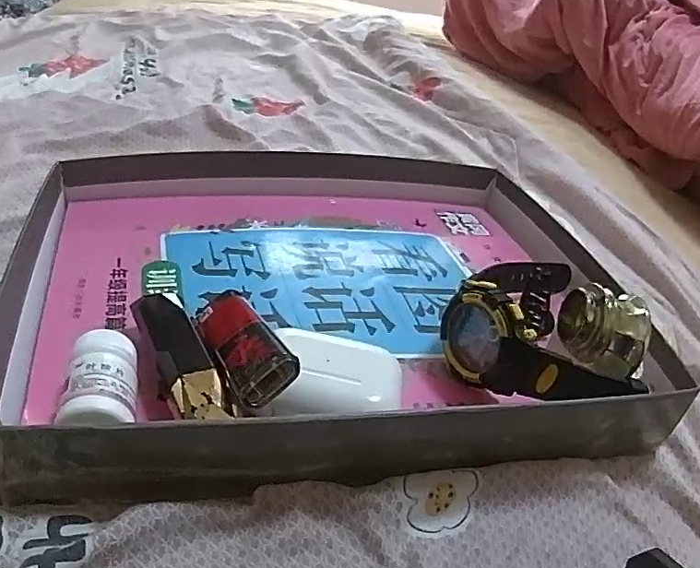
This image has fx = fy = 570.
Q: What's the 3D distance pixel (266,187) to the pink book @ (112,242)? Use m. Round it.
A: 0.11 m
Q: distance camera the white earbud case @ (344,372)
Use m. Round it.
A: 0.20 m
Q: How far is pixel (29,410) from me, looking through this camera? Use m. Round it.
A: 0.18 m
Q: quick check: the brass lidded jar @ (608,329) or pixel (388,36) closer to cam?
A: the brass lidded jar @ (608,329)
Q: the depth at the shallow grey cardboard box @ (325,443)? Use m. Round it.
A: 0.18 m
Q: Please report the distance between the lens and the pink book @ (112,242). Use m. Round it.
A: 0.29 m
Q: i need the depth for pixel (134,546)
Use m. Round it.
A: 0.15 m
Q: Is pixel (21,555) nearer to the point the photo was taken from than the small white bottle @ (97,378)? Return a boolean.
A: true
